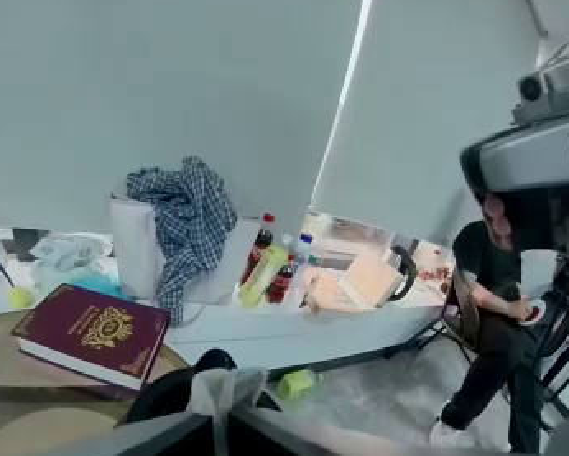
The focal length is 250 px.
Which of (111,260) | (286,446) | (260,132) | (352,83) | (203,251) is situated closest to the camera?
(286,446)

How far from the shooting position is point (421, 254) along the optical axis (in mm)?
1558

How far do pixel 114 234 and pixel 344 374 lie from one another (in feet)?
3.917

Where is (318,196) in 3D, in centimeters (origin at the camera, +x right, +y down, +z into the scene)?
(11.3, -10.5, 88.0)

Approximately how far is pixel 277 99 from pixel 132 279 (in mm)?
598

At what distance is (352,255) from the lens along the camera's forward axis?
1296mm

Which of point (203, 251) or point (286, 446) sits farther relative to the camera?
point (203, 251)

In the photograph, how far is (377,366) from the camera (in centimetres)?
129.2

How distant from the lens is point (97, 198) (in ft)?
1.704

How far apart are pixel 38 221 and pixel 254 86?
2.163 ft

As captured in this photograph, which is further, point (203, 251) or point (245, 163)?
point (245, 163)

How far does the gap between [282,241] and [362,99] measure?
0.539 metres

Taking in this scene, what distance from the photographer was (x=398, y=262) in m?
1.063

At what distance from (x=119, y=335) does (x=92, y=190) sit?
0.406 m

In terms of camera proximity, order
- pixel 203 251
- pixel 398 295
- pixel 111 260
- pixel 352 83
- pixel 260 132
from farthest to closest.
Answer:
pixel 398 295
pixel 352 83
pixel 260 132
pixel 111 260
pixel 203 251

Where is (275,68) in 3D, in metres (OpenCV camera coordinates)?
(-0.004, -0.420, 0.642)

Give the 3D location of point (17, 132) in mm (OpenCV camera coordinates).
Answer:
(-579, -273, 371)

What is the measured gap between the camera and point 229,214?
20.85 inches

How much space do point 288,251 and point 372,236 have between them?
0.828 meters

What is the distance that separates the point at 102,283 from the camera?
0.484 m

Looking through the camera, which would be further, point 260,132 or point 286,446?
point 260,132

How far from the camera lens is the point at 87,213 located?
517mm

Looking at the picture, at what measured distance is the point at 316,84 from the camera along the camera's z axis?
71.5cm
